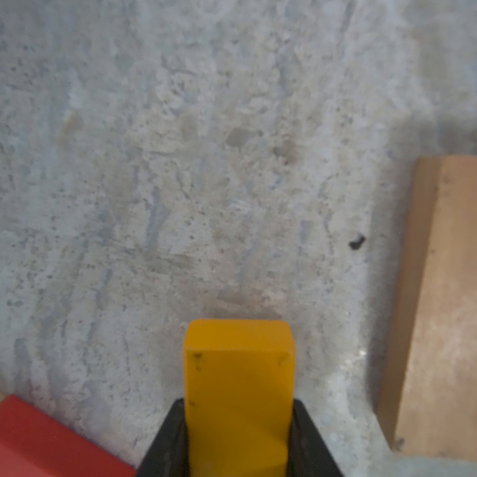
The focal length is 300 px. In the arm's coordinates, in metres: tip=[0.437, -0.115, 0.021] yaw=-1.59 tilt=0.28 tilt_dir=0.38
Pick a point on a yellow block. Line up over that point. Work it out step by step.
Yellow block: pixel (238, 368)
Where the gripper would land: (239, 411)
Error right in the image ≈ 0.002 m
Error up in the image ≈ 0.025 m
Image right, in the arm's axes = (cos(yaw), sin(yaw)) = (cos(-1.59), sin(-1.59)) = (-0.019, -1.000)
Image up, in the arm's axes = (-sin(yaw), cos(yaw)) = (1.000, -0.019)
Move = error right · image right + error up · image up = 0.002 · (-0.019, -1.000) + 0.025 · (1.000, -0.019) = (0.025, -0.002) m
Target = tip + move = (0.437, -0.115) + (0.025, -0.002) = (0.462, -0.117) m
Length of the move = √(0.025² + (-0.002)²) = 0.025 m
Lined up already (within 0.02 m)? 0.025 ≥ 0.02, so no
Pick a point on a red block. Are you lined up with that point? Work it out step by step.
Red block: pixel (38, 451)
Where the gripper would land: (239, 411)
Error right in the image ≈ -0.063 m
Error up in the image ≈ -0.011 m
Image right, in the arm's axes = (cos(yaw), sin(yaw)) = (cos(-1.59), sin(-1.59)) = (-0.019, -1.000)
Image up, in the arm's axes = (-sin(yaw), cos(yaw)) = (1.000, -0.019)
Move = error right · image right + error up · image up = -0.063 · (-0.019, -1.000) + (-0.011) · (1.000, -0.019) = (-0.010, 0.063) m
Target = tip + move = (0.437, -0.115) + (-0.010, 0.063) = (0.427, -0.052) m
Length of the move = √((-0.010)² + 0.063²) = 0.064 m
Lined up (within 0.02 m)? 0.064 ≥ 0.02, so no
